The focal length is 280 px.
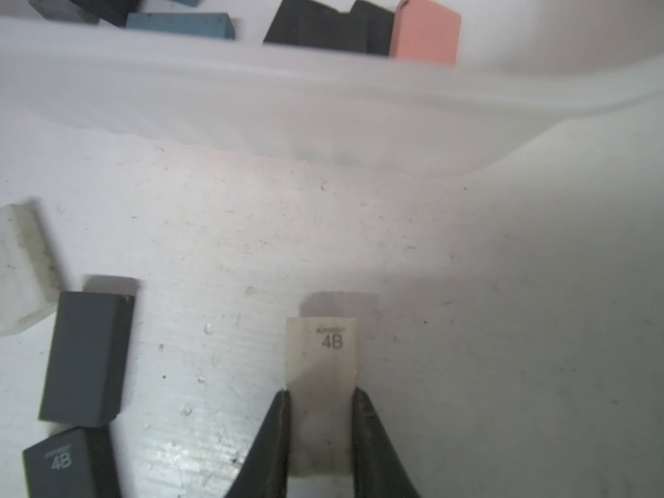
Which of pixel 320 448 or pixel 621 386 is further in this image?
pixel 621 386

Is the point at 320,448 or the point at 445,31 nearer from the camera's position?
the point at 320,448

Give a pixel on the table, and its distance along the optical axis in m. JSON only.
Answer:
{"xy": [523, 301], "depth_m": 0.111}

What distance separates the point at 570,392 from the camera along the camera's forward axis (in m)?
0.107

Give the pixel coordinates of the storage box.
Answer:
(307, 86)

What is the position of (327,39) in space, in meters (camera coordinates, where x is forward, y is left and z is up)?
(0.104, 0.002, 0.073)

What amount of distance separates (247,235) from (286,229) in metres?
0.017

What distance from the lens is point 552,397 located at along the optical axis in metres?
0.107

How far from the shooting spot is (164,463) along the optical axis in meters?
0.104

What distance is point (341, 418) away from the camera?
89mm

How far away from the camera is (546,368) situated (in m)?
0.108

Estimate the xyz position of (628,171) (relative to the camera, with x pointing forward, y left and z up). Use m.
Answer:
(0.118, -0.119, 0.029)

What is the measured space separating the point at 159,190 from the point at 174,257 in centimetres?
2.9

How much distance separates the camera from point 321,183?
118 mm

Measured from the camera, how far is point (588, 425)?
0.347 ft

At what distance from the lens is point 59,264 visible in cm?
11.3

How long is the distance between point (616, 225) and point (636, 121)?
0.140 ft

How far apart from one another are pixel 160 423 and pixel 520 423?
13.5 centimetres

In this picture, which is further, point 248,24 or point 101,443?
point 248,24
